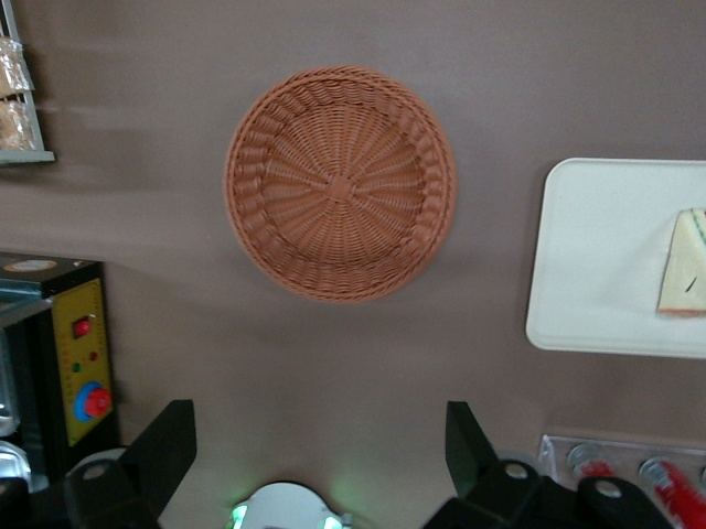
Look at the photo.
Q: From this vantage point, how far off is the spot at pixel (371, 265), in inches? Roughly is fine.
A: 23 in
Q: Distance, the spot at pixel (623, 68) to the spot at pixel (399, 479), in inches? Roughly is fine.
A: 26 in
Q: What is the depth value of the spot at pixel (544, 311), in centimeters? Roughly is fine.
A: 60 cm
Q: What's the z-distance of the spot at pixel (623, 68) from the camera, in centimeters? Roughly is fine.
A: 52 cm
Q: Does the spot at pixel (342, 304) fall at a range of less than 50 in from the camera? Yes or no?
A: yes
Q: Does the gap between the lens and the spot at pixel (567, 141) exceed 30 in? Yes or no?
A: no
